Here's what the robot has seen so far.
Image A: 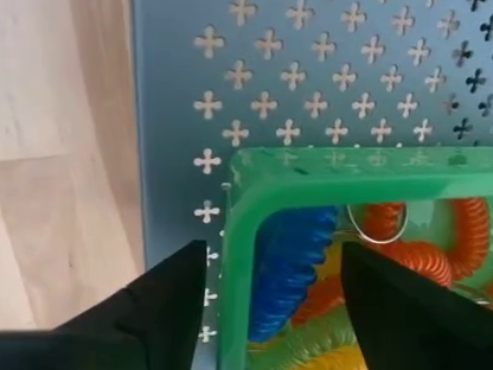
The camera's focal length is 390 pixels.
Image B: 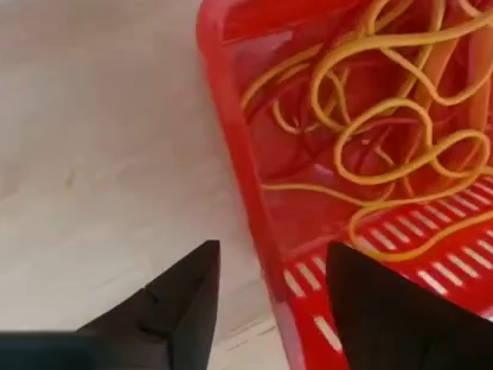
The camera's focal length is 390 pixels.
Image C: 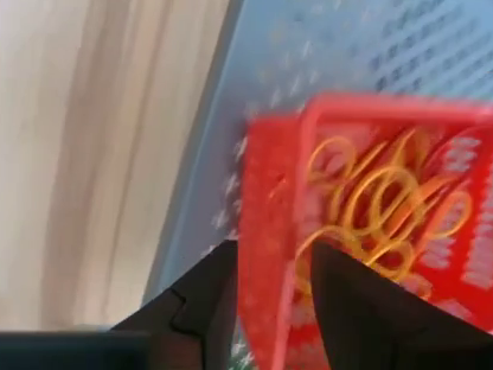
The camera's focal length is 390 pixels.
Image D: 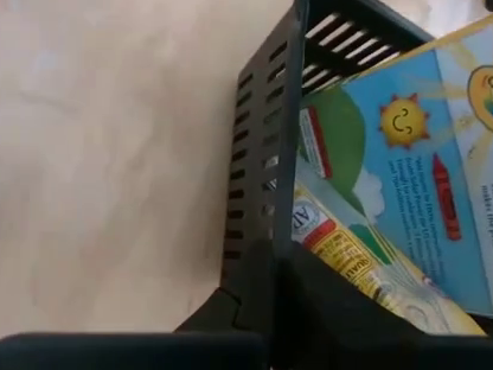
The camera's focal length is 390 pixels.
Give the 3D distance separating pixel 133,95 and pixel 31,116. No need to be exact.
32 mm
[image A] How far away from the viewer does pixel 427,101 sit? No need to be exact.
119 mm
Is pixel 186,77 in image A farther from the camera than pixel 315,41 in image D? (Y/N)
N
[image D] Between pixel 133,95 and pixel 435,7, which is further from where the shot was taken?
pixel 435,7
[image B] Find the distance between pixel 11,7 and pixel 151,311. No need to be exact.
89 mm
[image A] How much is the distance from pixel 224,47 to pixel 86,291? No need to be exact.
251 mm
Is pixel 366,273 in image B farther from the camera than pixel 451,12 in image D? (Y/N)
N
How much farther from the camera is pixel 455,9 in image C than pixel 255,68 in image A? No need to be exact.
87 mm
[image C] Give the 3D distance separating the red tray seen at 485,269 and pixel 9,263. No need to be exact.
306 mm
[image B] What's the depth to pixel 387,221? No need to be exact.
153 mm
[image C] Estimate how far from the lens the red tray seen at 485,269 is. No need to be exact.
207 mm
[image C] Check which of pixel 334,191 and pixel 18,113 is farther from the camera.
pixel 18,113
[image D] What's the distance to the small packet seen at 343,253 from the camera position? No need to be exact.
113 mm
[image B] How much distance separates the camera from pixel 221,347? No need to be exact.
167 mm
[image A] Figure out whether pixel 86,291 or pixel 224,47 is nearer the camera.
pixel 224,47
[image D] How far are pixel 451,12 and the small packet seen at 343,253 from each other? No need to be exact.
207 mm
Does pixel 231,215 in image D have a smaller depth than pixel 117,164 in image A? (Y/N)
Y
